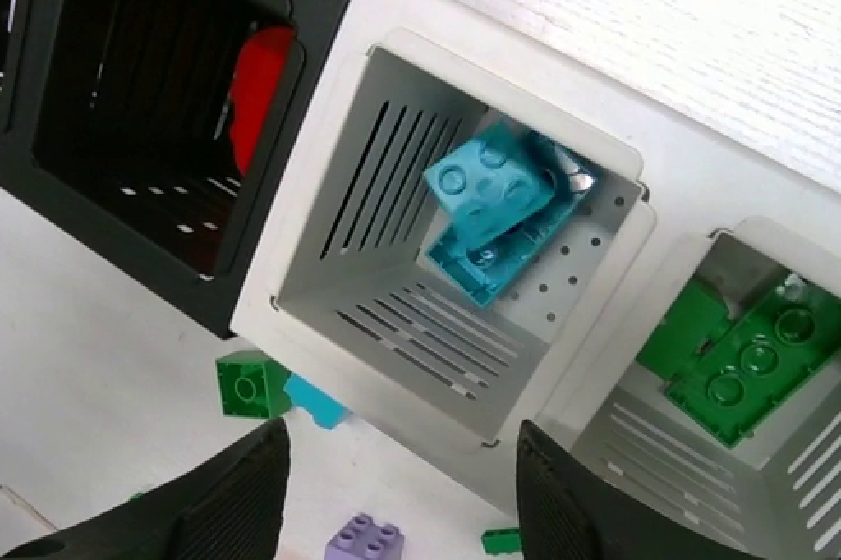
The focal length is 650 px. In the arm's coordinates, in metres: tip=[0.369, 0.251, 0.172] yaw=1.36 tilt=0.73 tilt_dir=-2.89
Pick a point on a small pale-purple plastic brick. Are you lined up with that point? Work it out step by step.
Small pale-purple plastic brick: at (363, 554)
Spot straight below the gripper: (458, 388)
Gap right in the image ≈ -0.081 m
Gap up in the image ≈ -0.125 m
Image right, in the arm's axes = (cos(yaw), sin(yaw)) = (cos(1.36), sin(1.36)) = (0.209, 0.978)
Image up, in the arm's axes = (-sin(yaw), cos(yaw)) = (-0.978, 0.209)
Move = gap right * image right + gap up * image up = -0.081 * (0.209, 0.978) + (-0.125) * (-0.978, 0.209) = (0.105, -0.105) m
Target = tip + move = (0.369, 0.251) + (0.105, -0.105) = (0.474, 0.146) m
Length of the move = sqrt(0.105^2 + (-0.105)^2) = 0.148 m
Lined up (within 0.02 m)? 0.148 >= 0.02, so no
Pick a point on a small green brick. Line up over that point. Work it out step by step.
Small green brick: at (253, 378)
Spot straight below the gripper: (458, 388)
Gap right in the image ≈ -0.147 m
Gap up in the image ≈ -0.040 m
Image right, in the arm's axes = (cos(yaw), sin(yaw)) = (cos(1.36), sin(1.36)) = (0.209, 0.978)
Image up, in the arm's axes = (-sin(yaw), cos(yaw)) = (-0.978, 0.209)
Move = gap right * image right + gap up * image up = -0.147 * (0.209, 0.978) + (-0.040) * (-0.978, 0.209) = (0.008, -0.152) m
Target = tip + move = (0.369, 0.251) + (0.008, -0.152) = (0.377, 0.099) m
Length of the move = sqrt(0.008^2 + (-0.152)^2) = 0.152 m
Lined up to begin with (within 0.02 m)? 0.152 >= 0.02, so no
